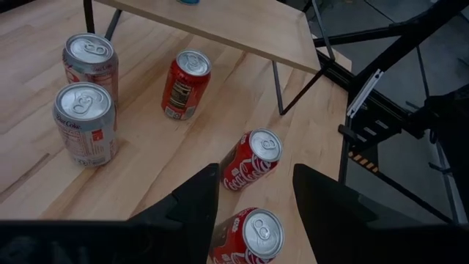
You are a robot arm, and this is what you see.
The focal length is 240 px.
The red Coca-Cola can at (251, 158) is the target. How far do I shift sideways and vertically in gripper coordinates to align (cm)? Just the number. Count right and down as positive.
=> [1.1, 8.9]
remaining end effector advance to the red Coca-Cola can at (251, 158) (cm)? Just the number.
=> 20.2
